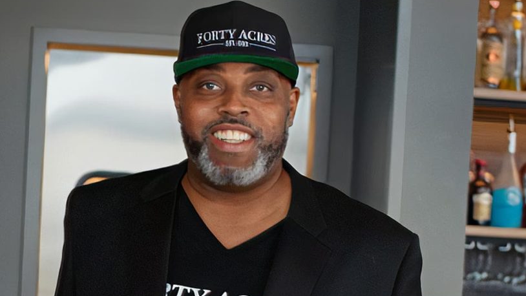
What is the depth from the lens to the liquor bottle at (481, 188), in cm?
280.3
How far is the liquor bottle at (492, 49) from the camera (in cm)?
277.7
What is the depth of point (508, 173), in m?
2.820
